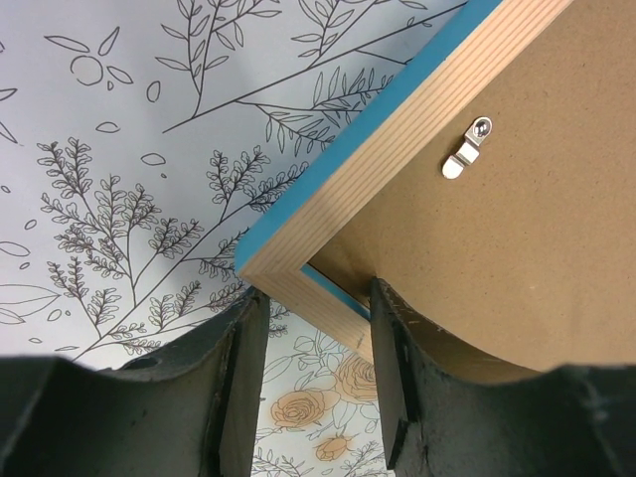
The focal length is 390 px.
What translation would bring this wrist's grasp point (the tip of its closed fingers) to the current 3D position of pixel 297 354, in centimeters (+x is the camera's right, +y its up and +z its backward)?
(-1.0, -3.1, -2.4)

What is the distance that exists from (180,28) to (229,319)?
0.08m

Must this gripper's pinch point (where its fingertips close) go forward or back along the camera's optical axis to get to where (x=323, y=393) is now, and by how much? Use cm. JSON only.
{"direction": "forward", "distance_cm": 3.8}

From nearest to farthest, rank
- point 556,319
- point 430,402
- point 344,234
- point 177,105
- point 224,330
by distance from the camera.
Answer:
point 430,402, point 224,330, point 177,105, point 344,234, point 556,319

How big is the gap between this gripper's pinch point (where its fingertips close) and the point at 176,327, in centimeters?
5.9

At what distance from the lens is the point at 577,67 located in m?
0.12

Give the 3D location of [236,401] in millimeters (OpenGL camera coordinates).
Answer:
(-20, -36, -86)

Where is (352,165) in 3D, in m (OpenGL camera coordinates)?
(0.008, 0.022, -0.115)

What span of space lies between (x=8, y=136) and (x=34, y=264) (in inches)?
1.71

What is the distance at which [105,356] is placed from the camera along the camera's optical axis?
0.15 meters

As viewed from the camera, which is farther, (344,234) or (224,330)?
(344,234)

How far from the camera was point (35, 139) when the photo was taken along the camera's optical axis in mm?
114

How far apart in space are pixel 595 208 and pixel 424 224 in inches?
2.84

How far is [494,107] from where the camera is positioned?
0.411 ft

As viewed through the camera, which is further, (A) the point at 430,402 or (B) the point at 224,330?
(B) the point at 224,330

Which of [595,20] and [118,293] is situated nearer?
[595,20]

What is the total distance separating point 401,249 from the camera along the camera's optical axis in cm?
14.5

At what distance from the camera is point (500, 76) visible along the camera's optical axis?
12.1 centimetres

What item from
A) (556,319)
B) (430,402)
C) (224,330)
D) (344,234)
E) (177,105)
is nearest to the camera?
(430,402)

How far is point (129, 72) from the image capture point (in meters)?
0.11

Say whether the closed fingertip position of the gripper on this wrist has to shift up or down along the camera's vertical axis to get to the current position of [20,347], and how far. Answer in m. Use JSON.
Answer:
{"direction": "down", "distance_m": 0.021}

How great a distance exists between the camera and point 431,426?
0.06m

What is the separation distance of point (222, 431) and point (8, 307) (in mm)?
111

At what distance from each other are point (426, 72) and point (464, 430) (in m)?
0.09

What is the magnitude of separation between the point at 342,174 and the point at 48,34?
8.8 centimetres

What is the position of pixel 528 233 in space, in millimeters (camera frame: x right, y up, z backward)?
(80, 3, -152)

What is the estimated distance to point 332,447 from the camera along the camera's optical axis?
209 mm
